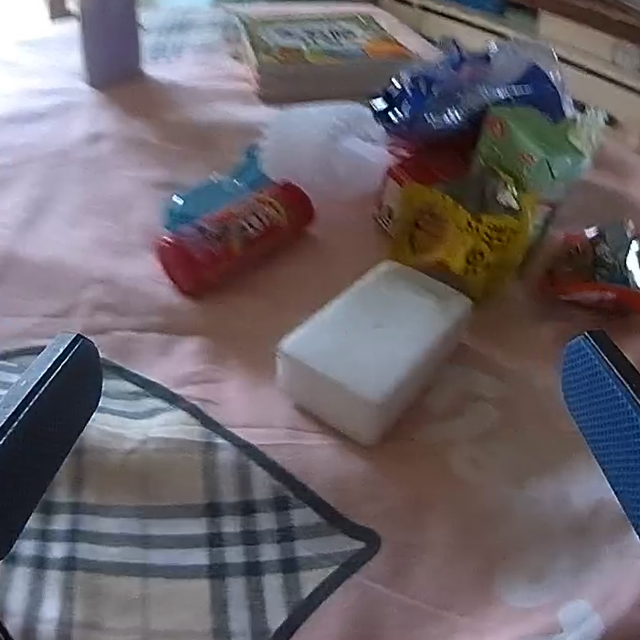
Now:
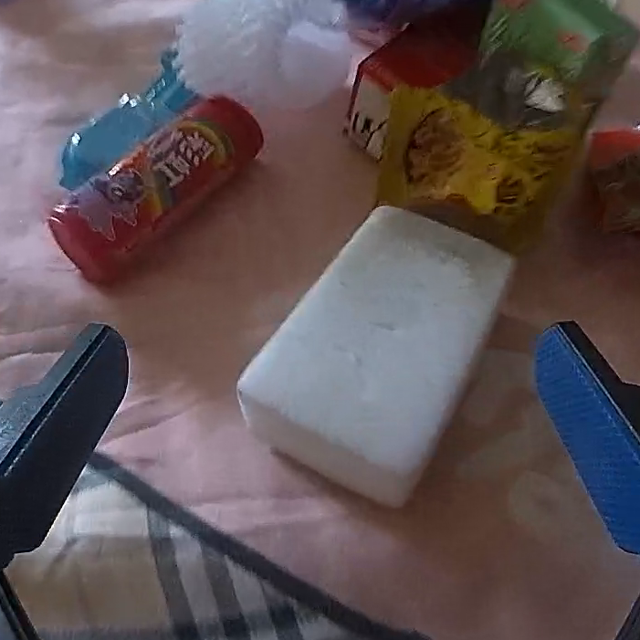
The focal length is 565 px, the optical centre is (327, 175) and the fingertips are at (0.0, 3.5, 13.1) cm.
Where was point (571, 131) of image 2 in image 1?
[519, 220]
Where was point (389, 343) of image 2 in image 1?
[379, 335]
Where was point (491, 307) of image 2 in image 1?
[450, 328]
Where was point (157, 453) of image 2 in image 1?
[214, 397]
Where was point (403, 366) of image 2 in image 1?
[386, 350]
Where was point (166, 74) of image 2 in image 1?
[249, 164]
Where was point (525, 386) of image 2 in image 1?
[473, 390]
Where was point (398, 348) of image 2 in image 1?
[384, 339]
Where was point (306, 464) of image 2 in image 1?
[315, 414]
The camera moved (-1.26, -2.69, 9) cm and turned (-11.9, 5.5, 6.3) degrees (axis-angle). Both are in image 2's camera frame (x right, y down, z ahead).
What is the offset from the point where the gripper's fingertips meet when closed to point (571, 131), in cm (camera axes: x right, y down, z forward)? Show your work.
In image 1: (519, 220)
Lens distortion: large, but it has little effect on this depth
Without the rotation = (519, 220) rotated by (11.9, -5.5, -6.3) degrees = (459, 85)
Shift in x = 459 - 571 = -112 px
Pixels from centre = 459 - 327 = 132 px
Depth = (focal length · move right - pixels from centre · move ahead) / shift = (565 · (-1.26) - 132 · 9) / (-112) = (-711.9 - 1188) / (-112) = -1899.9 / (-112) = 17.0 cm
Right of the camera ≈ 7.9 cm
Down from the camera ≈ -1.4 cm
From the fingertips = (right, down, depth) - fingertips = (7.9, -1.4, 17.0) - (0.0, 3.5, 13.1) = (7.9, -4.9, 3.9) cm
Would the fingertips close on that exact spot? no
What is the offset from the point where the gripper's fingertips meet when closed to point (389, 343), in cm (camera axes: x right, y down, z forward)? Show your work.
In image 1: (379, 335)
Lens distortion: small
Without the rotation = (379, 335) rotated by (11.9, -5.5, -6.3) degrees = (334, 210)
Shift in y = 210 - 343 = -133 px
Pixels from centre = 210 - 175 = 35 px
Depth = (focal length · move down - pixels from centre · move ahead) / shift = (565 · (-2.69) - 35 · 9) / (-133) = (-1519.85 - 315) / (-133) = -1834.85 / (-133) = 13.8 cm
Right of the camera ≈ 1.6 cm
Down from the camera ≈ 4.3 cm
From the fingertips = (right, down, depth) - fingertips = (1.6, 4.3, 13.8) - (0.0, 3.5, 13.1) = (1.6, 0.8, 0.7) cm
Would the fingertips close on that exact spot? yes
